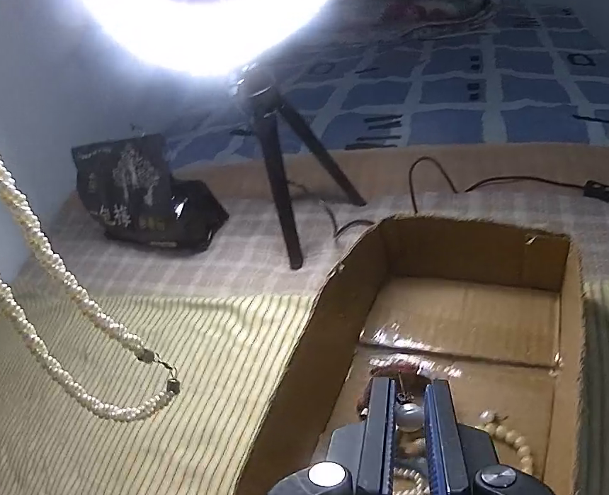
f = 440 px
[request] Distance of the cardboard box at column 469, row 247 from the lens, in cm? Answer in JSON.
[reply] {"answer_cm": 33.1}
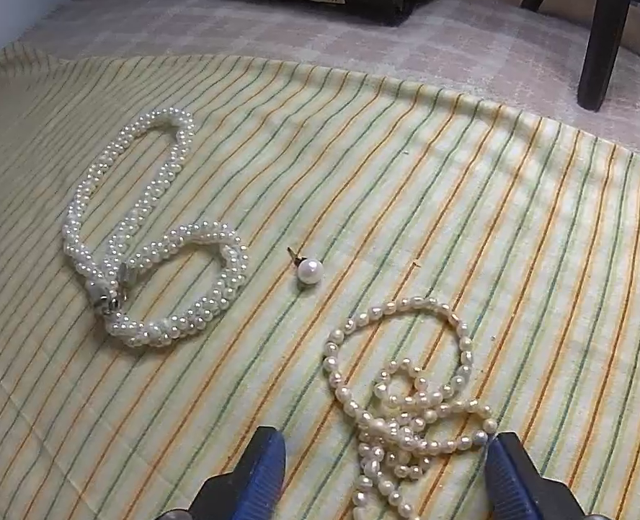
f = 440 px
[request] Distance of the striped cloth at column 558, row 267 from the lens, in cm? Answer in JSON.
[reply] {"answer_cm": 14.0}
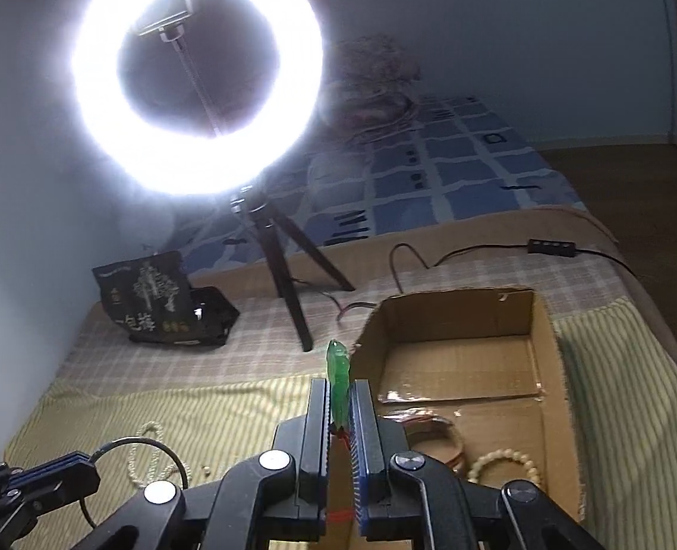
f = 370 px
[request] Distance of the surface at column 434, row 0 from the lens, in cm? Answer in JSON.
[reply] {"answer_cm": 115.0}
